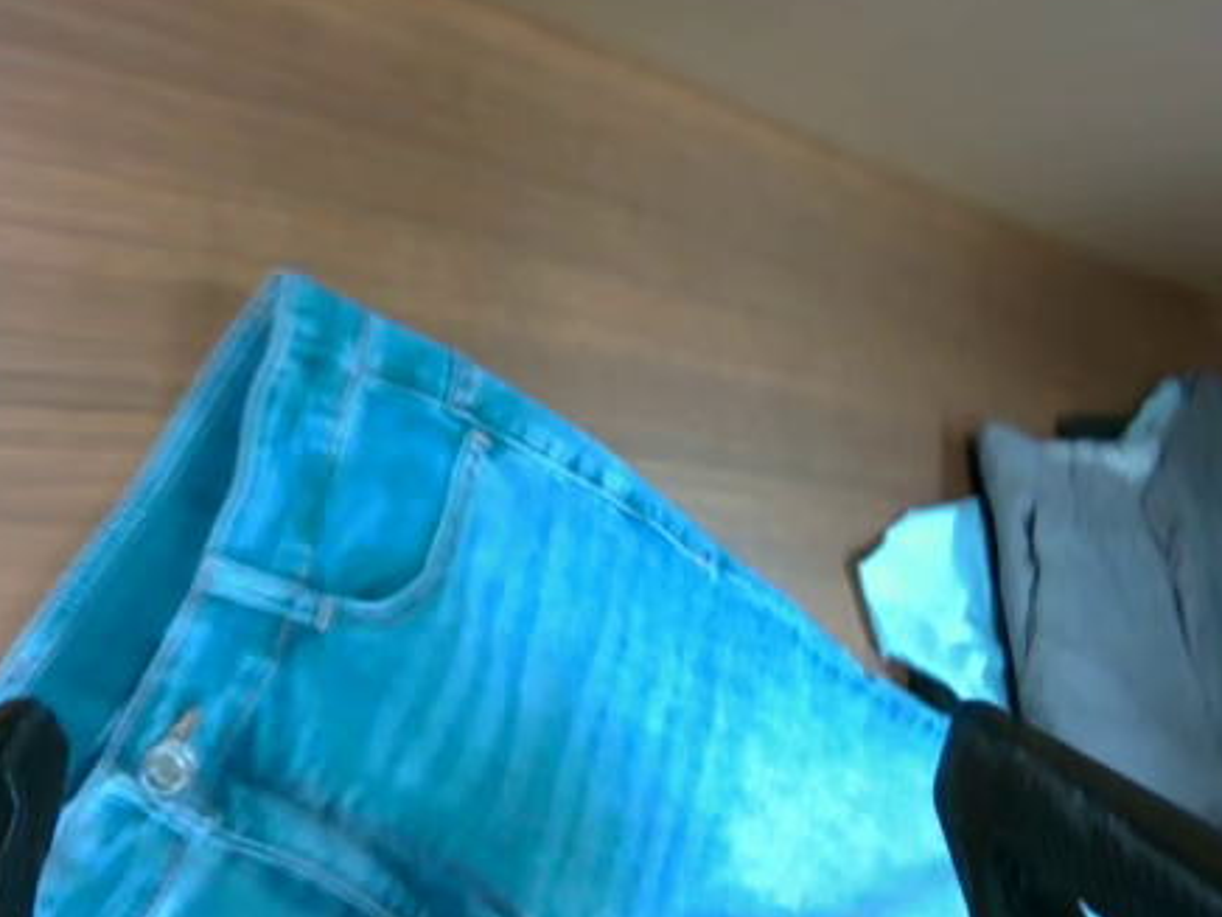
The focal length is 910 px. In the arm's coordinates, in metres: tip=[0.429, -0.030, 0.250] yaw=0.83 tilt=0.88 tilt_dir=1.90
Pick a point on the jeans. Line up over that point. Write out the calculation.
Jeans: pixel (447, 649)
Where the gripper would land: (125, 706)
Gap right in the image ≈ 0.119 m
Gap up in the image ≈ 0.022 m
Image right, in the arm's axes = (cos(yaw), sin(yaw)) = (cos(0.83), sin(0.83)) = (0.675, 0.738)
Image up, in the arm's axes = (-sin(yaw), cos(yaw)) = (-0.738, 0.675)
Move = gap right × image right + gap up × image up = 0.119 × (0.675, 0.738) + 0.022 × (-0.738, 0.675) = (0.064, 0.103) m
Goal = tip + move = (0.429, -0.030) + (0.064, 0.103) = (0.493, 0.073) m
Length of the move = √(0.064² + 0.103²) = 0.121 m
Lined up before moving (within 0.02 m)? 0.121 ≥ 0.02, so no
